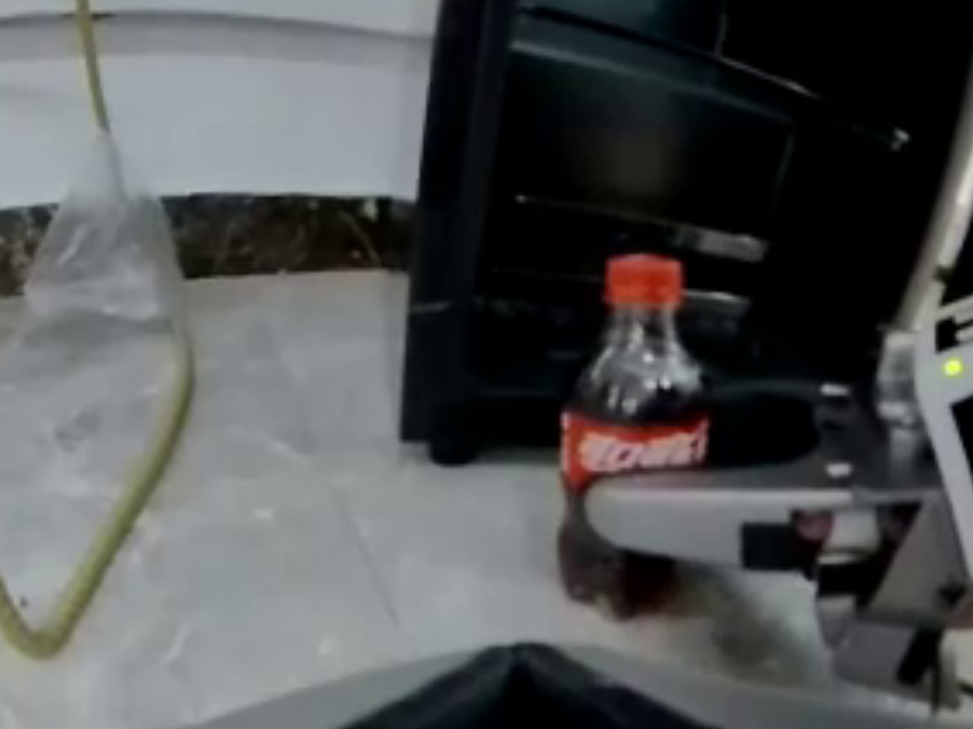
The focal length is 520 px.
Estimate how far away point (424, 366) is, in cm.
27.7
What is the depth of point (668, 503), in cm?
16.7
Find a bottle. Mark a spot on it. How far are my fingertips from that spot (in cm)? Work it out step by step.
Where the fingertips would meet: at (524, 629), depth ≈ 11.0 cm
Bottle: at (637, 414), depth ≈ 19.0 cm
Forward = object depth − fingertip depth = 19.0 − 11.0 = 8.0 cm
Right of the fingertips ≈ 4.8 cm
Down from the fingertips ≈ -4.4 cm
Straight-line distance = √(forward² + right² + down²) = √(8.0² + 4.8² + (-4.4)²) = 10.3 cm
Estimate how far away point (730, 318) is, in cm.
36.7
